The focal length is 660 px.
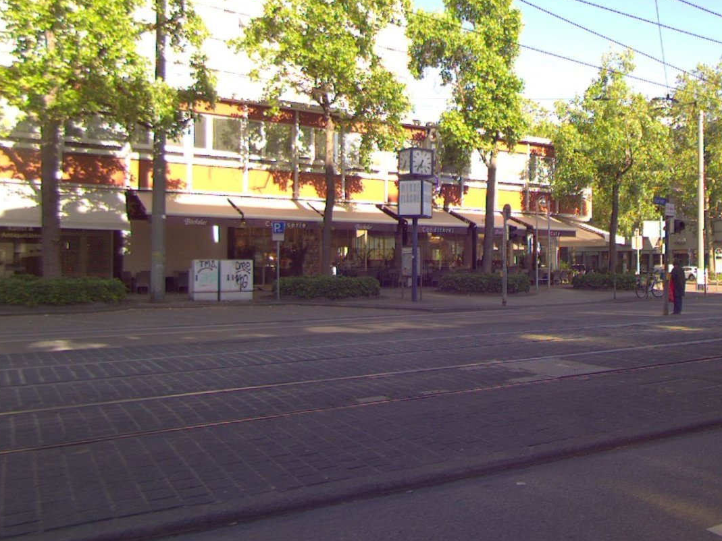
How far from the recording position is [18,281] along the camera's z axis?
2062 cm

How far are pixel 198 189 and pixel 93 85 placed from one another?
7.18 m

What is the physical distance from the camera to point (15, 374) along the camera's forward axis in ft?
27.6

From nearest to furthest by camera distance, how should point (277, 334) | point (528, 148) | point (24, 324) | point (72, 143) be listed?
point (277, 334) < point (24, 324) < point (72, 143) < point (528, 148)

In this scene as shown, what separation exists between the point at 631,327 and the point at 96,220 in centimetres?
1972

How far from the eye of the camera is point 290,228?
32.9 meters

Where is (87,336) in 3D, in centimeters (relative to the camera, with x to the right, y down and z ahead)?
(-506, 117, 1348)

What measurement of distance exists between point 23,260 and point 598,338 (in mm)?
23743

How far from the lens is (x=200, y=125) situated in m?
28.4

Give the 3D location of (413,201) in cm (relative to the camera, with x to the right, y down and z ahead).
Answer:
(191, -240, 2391)

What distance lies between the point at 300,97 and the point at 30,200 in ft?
33.0

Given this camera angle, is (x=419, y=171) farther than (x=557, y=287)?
No

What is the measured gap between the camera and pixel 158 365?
347 inches

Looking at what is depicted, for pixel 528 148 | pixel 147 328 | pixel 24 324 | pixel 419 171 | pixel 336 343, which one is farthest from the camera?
pixel 528 148

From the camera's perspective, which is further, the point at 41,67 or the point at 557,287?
the point at 557,287

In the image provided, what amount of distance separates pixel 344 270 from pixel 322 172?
5.23m

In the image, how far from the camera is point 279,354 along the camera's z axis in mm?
9734

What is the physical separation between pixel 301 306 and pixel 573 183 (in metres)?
23.4

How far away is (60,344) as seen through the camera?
1137cm

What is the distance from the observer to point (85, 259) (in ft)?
93.3

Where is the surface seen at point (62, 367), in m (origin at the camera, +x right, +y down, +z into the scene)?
(-3.58, 1.13, 8.79)

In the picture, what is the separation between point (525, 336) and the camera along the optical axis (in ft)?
37.7

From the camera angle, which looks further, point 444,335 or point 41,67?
point 41,67
